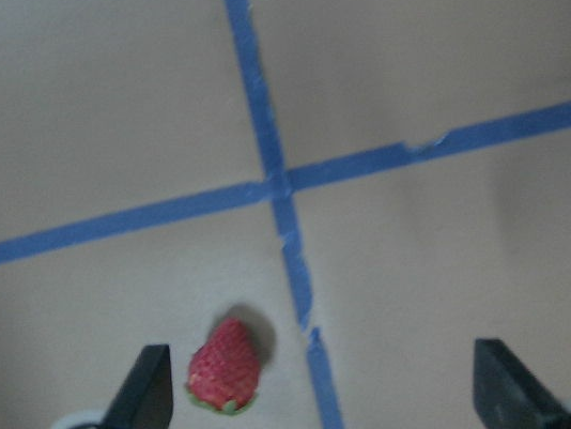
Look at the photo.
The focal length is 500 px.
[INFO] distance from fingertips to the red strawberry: 0.058 metres
